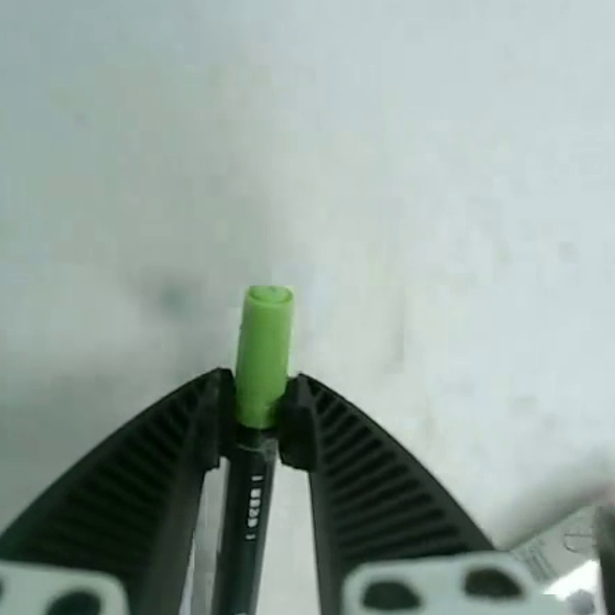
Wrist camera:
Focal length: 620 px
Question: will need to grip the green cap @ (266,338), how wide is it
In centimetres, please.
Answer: 1.1 centimetres

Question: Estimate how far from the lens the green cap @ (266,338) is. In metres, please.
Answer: 0.128 metres

